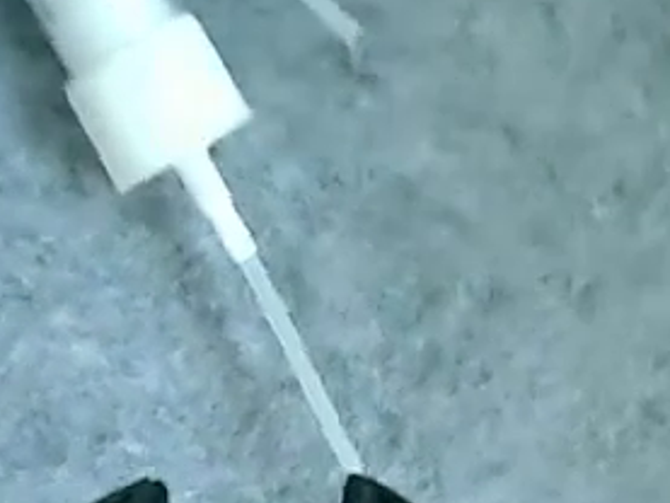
Input: If you stretched a string from the point at (x=6, y=405) straight to the point at (x=233, y=22), how long would it be, in cm?
Output: approximately 7.1 cm
Input: Depth-wise, the point at (x=666, y=359) or the point at (x=6, y=405): which comes first?
Output: the point at (x=6, y=405)
Input: How far away does the point at (x=13, y=318) sit from the point where this was shot, in cm?
Output: approximately 16.8 cm
Input: Please report the distance between the lens and the point at (x=20, y=64). (Unit: cm)
Output: approximately 16.4 cm
Input: Using depth, how far is the point at (x=359, y=397) from the point at (x=373, y=376), in cm?
Output: approximately 0.5 cm
Input: Camera distance of the point at (x=359, y=397), in cm?
Output: approximately 18.8 cm
